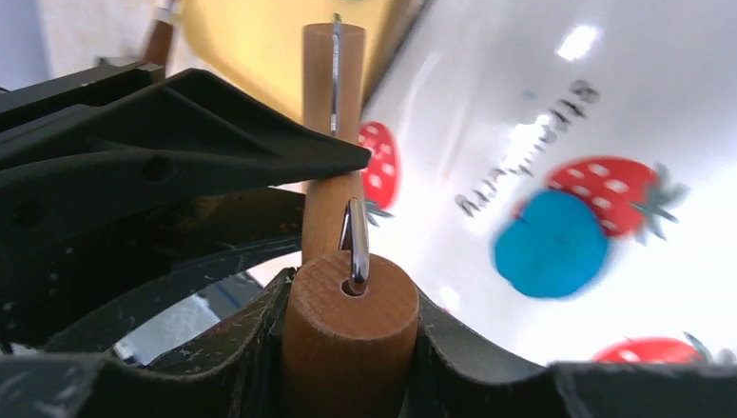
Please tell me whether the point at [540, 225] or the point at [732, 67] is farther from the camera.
point at [540, 225]
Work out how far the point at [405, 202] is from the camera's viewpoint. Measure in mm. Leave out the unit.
316
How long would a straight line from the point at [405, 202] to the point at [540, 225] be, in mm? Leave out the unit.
99
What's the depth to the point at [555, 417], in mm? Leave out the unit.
32
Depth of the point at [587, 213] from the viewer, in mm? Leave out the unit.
241
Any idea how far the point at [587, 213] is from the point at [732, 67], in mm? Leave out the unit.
92
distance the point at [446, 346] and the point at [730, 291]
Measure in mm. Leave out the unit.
215
